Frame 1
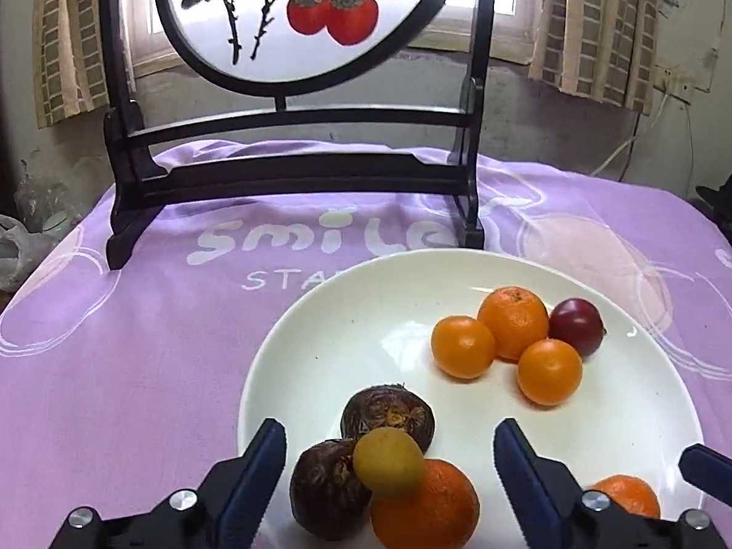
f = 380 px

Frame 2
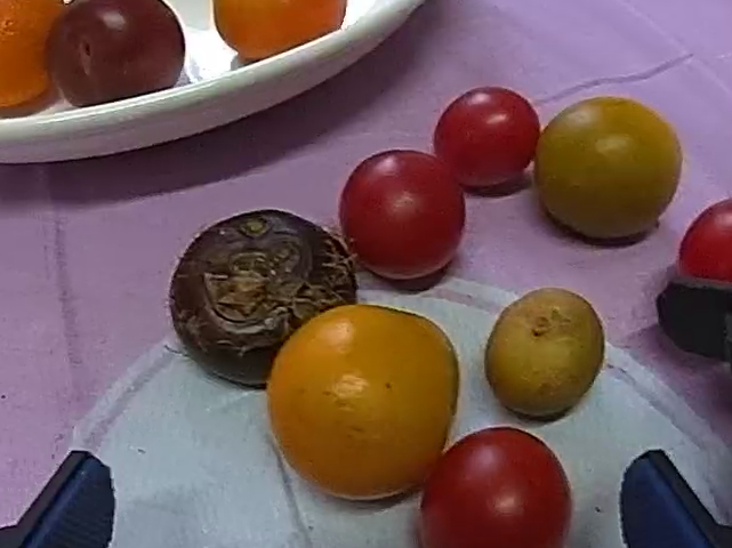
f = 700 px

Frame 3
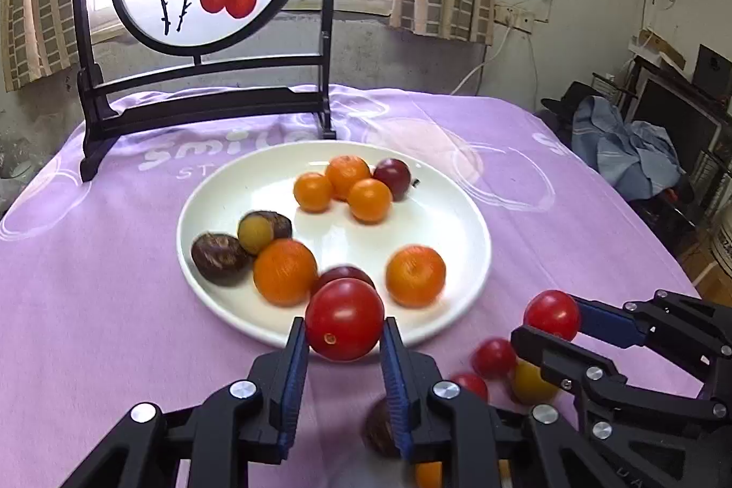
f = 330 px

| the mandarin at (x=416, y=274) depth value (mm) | 213 |
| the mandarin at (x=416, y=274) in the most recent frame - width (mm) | 42 |
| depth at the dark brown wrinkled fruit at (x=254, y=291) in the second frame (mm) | 148 |
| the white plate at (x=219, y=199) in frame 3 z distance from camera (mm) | 290 |
